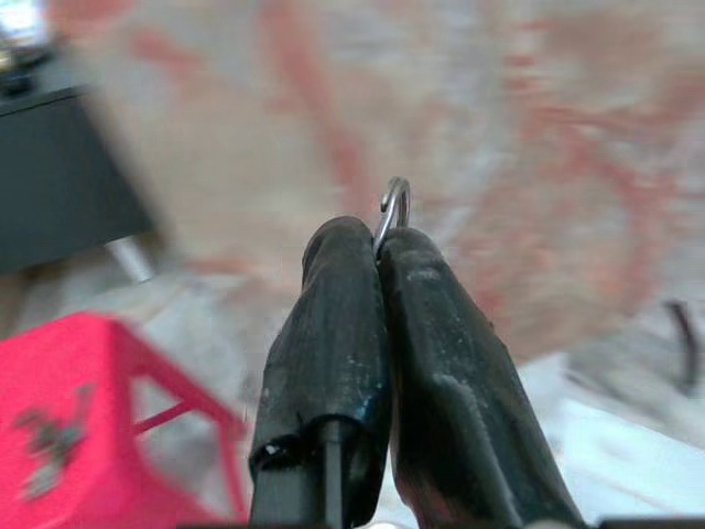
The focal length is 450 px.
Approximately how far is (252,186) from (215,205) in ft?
0.105

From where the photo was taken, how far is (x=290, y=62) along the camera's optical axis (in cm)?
30.3

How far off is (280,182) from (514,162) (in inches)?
9.21

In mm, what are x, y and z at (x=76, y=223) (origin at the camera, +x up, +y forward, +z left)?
(78, 953, 592)

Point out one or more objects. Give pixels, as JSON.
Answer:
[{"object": "thin metal hook", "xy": [394, 203]}]

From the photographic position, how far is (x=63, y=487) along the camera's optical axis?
1.338ft

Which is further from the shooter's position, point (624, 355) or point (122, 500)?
point (624, 355)

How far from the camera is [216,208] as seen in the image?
13.44 inches

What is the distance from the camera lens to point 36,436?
1.473 ft

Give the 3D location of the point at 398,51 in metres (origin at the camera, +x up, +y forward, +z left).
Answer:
(0.155, 0.329, -0.035)

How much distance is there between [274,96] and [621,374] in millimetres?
839

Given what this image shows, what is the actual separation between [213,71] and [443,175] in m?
0.217

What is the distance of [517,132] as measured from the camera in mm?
414

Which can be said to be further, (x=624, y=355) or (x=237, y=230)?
(x=624, y=355)

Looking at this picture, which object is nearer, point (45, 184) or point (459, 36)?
point (459, 36)

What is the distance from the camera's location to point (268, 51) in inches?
11.57

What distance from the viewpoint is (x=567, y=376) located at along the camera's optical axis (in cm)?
84.3

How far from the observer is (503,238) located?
48.7 cm
